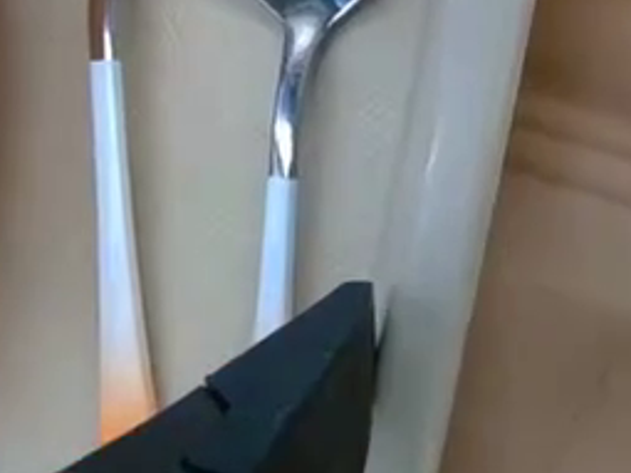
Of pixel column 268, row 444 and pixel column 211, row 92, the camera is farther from pixel column 211, row 92.
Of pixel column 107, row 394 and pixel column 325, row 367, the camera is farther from pixel column 107, row 394.
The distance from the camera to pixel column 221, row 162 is 0.142 m.
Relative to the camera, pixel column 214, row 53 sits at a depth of 0.141 m.
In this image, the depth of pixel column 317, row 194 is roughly 0.133 m.
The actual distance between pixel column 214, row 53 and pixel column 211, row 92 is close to 0.007 m.
